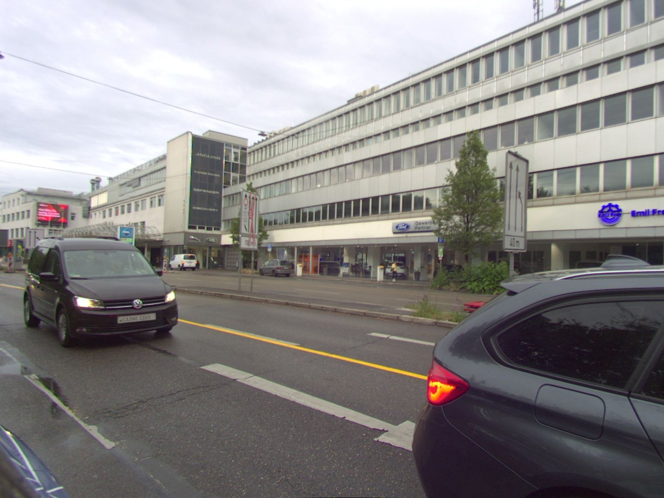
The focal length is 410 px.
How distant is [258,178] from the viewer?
6220 cm

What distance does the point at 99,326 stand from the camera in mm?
6818

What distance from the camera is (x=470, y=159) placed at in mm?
25436

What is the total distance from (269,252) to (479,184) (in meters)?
28.6

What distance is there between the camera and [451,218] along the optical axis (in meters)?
25.0

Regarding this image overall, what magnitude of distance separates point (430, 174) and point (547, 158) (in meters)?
8.89

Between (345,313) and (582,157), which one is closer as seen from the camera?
(345,313)

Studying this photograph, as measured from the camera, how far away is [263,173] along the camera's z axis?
2413 inches

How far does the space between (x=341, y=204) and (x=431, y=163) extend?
11021 millimetres

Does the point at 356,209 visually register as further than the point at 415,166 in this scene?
Yes

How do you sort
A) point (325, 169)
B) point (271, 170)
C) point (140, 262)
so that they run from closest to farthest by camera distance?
1. point (140, 262)
2. point (325, 169)
3. point (271, 170)

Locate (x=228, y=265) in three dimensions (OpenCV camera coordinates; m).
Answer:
(-15.07, 2.37, 61.49)

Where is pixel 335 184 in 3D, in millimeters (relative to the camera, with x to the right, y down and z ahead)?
(403, -6259, 41006)

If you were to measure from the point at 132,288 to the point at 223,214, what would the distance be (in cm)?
5702

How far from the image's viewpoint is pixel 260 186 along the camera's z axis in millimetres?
53471

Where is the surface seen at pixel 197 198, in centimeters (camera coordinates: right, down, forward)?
(-1927, -700, 6050)

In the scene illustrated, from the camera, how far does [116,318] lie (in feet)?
22.8

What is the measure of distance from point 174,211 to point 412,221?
41753 mm

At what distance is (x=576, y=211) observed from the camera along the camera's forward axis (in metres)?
22.8

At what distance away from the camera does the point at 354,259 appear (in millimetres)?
45069

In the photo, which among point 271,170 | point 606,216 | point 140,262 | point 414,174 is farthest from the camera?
point 271,170

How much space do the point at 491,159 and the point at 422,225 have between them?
6944mm

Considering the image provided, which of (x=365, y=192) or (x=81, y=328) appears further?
(x=365, y=192)
